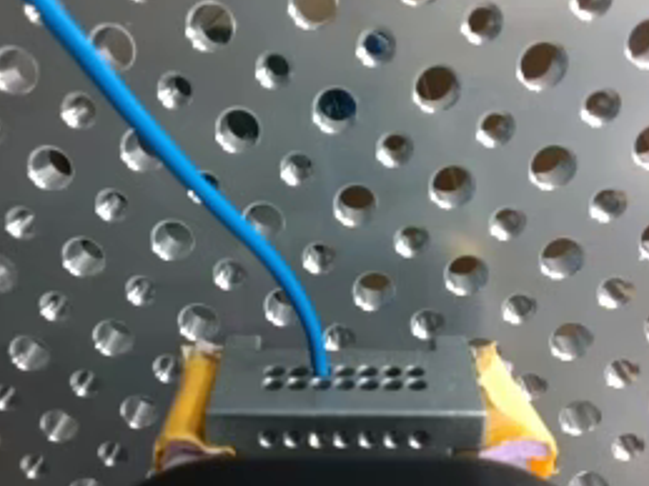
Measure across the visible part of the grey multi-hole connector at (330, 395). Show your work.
Actual span: about 3.9 cm
Edges: (211, 395), (479, 395)
Span in the image = 479 - 211 = 268 px
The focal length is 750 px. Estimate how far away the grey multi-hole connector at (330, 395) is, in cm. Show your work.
Depth = focal length * actual span / span in the image = 750 * 3.9 / 268 = 10.9 cm
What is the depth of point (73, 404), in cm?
17.9
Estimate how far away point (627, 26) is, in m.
0.141
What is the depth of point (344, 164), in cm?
15.4
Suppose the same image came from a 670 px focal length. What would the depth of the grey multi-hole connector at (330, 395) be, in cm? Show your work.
Depth = focal length * actual span / span in the image = 670 * 3.9 / 268 = 9.8 cm
